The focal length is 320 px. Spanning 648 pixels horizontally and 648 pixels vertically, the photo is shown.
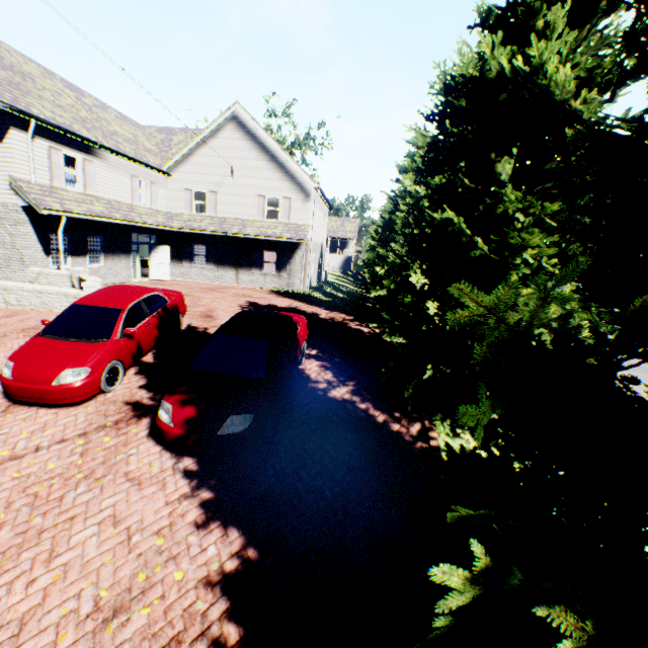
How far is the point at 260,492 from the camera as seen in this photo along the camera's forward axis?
517 centimetres

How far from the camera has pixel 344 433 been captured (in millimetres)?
6621

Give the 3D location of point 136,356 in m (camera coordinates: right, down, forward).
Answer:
(-4.66, 0.82, 8.05)

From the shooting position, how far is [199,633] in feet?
11.4

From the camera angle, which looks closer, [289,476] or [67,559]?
[67,559]

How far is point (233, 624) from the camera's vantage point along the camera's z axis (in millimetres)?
3580

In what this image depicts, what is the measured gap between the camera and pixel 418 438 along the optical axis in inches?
262

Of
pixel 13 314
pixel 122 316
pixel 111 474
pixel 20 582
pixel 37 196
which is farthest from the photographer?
pixel 37 196

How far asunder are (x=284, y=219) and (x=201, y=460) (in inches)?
723

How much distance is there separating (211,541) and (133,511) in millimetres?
1294

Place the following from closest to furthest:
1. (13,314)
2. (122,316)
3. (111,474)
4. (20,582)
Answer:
(20,582), (111,474), (122,316), (13,314)

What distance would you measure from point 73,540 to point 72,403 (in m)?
3.16

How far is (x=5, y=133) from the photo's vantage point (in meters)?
12.2

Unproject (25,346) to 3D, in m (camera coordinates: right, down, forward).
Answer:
(-6.33, 0.48, 6.88)

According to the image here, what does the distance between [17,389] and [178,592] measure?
5295 mm

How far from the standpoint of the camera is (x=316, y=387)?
8.12m

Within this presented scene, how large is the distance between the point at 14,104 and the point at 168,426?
1472 cm

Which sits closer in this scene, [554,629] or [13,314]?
[554,629]

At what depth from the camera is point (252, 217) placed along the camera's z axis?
2169 cm

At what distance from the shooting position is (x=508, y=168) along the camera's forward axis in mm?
6129

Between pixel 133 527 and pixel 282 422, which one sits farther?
pixel 282 422

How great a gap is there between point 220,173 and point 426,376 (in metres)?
20.4

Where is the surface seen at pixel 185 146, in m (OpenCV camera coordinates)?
(-8.84, -11.37, 20.73)
